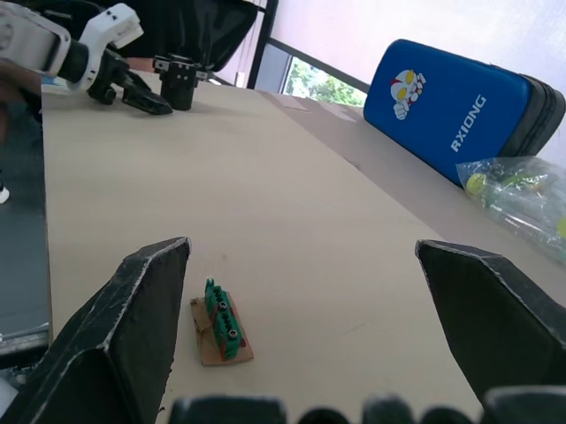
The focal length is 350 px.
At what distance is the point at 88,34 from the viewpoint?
0.41 metres

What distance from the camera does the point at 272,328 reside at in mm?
223

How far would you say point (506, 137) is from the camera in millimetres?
530

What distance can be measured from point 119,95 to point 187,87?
10.0 cm

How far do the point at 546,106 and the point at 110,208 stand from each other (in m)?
0.61

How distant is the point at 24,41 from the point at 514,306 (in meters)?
0.48

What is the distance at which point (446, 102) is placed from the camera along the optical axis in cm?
62.0

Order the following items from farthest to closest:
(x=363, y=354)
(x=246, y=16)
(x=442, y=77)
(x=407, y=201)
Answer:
(x=246, y=16) > (x=442, y=77) > (x=407, y=201) > (x=363, y=354)

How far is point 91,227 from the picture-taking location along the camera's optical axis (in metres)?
0.25

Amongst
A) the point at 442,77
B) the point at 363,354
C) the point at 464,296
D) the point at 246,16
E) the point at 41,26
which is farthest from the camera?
the point at 246,16

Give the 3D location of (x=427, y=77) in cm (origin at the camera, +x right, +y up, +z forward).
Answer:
(27.2, 25.4, 65.7)

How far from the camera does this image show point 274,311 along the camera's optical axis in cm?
23.6

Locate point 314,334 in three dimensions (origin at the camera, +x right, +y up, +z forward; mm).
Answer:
(20, -82, 229)

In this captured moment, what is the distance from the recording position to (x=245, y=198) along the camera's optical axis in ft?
1.16

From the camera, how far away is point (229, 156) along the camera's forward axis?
1.406ft

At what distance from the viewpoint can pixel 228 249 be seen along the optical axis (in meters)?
0.28

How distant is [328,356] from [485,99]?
1.737 ft

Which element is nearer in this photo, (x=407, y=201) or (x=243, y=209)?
(x=243, y=209)

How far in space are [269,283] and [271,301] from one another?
0.68 inches

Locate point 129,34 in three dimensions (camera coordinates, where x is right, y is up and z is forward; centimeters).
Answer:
(-20.2, 23.0, 44.7)

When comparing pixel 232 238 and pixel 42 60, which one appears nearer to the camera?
pixel 232 238

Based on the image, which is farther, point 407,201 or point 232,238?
point 407,201

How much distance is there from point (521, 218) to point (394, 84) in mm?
383
